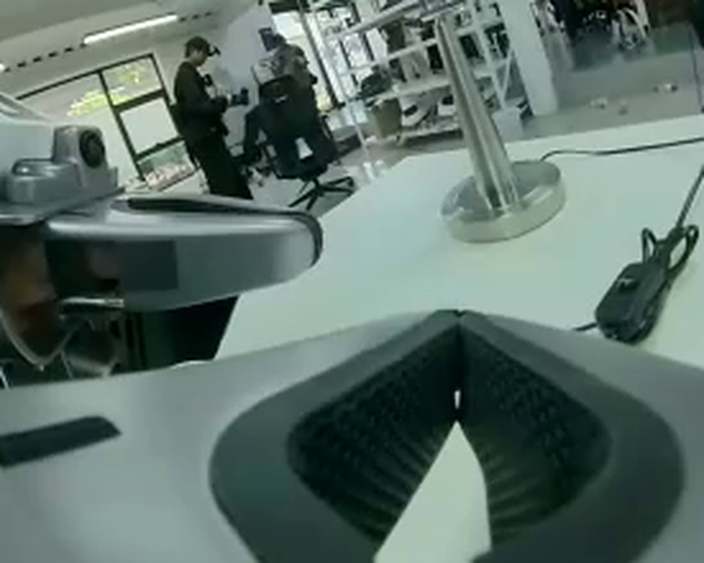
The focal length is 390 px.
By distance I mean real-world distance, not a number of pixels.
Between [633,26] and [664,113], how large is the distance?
66.37 inches

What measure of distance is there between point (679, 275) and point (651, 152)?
23.1cm

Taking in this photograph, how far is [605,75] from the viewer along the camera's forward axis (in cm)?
268.8

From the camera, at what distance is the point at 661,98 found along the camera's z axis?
206.5cm

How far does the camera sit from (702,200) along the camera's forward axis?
0.255 metres

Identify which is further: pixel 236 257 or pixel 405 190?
pixel 405 190

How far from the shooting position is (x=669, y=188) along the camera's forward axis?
293mm

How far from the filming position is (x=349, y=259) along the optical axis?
515mm

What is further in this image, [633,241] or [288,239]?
[633,241]

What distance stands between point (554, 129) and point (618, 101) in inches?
25.72

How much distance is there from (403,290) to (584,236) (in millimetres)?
185

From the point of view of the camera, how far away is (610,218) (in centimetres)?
31.5

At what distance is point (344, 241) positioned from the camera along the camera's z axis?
57.1cm

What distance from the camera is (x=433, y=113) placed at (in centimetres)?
362.5

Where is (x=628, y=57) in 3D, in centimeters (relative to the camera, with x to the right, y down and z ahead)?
(262.8, -200.3, 263.8)

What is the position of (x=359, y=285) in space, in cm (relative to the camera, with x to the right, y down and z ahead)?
(0.8, 0.5, 45.1)

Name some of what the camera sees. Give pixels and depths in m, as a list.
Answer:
- inline switch (636, 290): 0.194 m

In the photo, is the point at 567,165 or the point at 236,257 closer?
the point at 236,257
